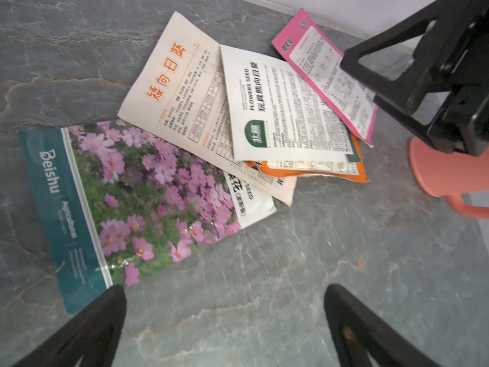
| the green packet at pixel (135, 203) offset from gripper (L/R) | 6.4 cm left |
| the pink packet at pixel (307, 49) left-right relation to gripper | right |
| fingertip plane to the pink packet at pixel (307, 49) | 24.2 cm |
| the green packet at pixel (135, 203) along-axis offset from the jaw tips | 6.9 cm |
